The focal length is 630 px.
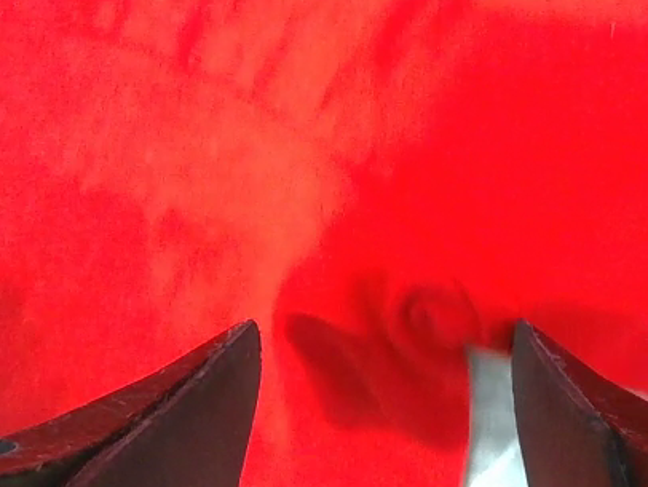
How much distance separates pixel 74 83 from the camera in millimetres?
163

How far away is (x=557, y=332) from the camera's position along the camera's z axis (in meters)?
0.143

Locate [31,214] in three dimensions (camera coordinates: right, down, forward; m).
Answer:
(-0.078, -0.008, 0.179)

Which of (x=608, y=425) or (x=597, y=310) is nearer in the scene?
(x=608, y=425)

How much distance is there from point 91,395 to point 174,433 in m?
0.105

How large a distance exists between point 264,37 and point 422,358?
8.5 centimetres

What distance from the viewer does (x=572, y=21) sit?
0.406ft

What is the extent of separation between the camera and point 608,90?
125 millimetres

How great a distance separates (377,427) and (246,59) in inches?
3.84

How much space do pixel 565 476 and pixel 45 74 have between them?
150 millimetres

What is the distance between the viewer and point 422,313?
0.495 ft

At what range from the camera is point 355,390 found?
16.4 centimetres

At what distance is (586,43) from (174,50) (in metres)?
0.093

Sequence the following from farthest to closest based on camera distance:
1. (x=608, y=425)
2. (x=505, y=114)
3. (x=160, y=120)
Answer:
(x=160, y=120) > (x=505, y=114) > (x=608, y=425)

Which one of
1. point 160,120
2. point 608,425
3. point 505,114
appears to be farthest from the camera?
point 160,120

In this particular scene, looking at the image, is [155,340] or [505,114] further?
[155,340]

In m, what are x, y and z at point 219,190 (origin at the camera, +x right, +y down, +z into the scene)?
(-0.025, -0.013, 0.160)

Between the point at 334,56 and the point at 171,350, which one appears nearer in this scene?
the point at 334,56

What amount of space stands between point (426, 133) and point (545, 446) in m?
0.071

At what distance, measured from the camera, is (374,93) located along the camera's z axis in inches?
5.52

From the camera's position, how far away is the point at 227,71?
0.493ft

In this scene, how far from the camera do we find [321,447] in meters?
0.172

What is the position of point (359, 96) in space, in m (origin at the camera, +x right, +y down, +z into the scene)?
(0.008, -0.033, 0.141)
